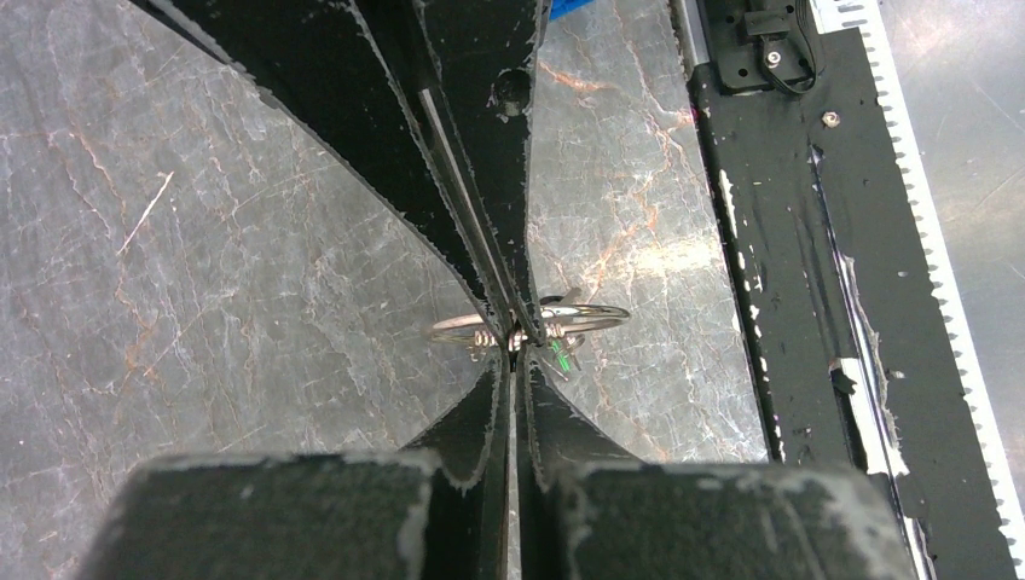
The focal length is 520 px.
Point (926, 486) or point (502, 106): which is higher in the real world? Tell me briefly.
Of point (926, 486) and point (502, 106), point (502, 106) is higher.
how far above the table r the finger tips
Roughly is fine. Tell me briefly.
To bring its tips level with the table, the hand must descend 7 in.
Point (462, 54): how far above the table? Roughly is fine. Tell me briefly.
Relative to the table, the height of point (462, 54) is 10 in.
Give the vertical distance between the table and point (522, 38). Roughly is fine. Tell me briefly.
Point (522, 38) is 10 in above the table.
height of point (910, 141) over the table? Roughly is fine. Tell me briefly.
Point (910, 141) is 0 in above the table.
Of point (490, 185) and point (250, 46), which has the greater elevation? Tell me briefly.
The one that's higher is point (250, 46).
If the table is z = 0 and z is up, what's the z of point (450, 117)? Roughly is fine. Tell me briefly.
Measured up from the table, point (450, 117) is at 10 in.
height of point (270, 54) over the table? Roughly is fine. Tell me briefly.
Measured up from the table, point (270, 54) is at 11 in.
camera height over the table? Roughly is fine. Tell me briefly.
The camera is 13 in above the table.
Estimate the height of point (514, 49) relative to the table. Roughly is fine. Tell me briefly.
Point (514, 49) is 10 in above the table.
